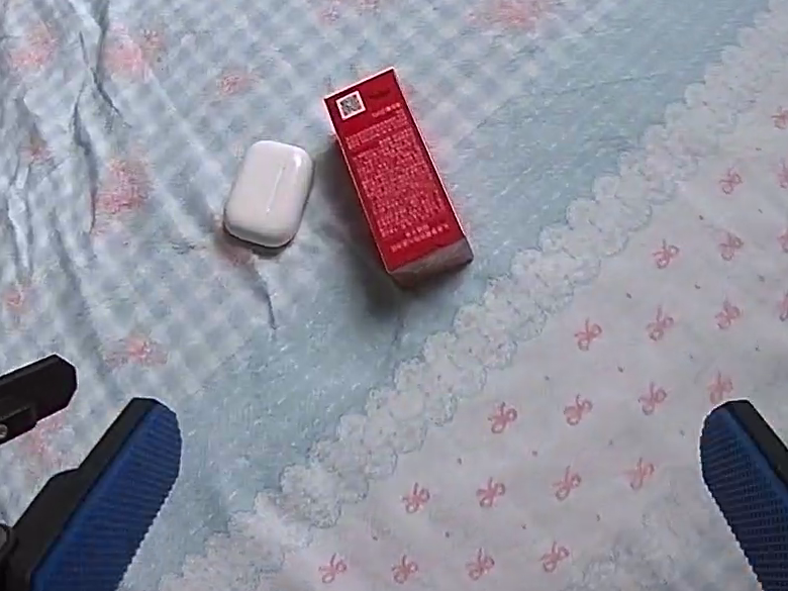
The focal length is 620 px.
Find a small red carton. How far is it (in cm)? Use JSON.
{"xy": [409, 211], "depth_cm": 29.9}
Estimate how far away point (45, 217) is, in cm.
35.6
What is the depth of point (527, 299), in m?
0.32
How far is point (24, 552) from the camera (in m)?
0.07
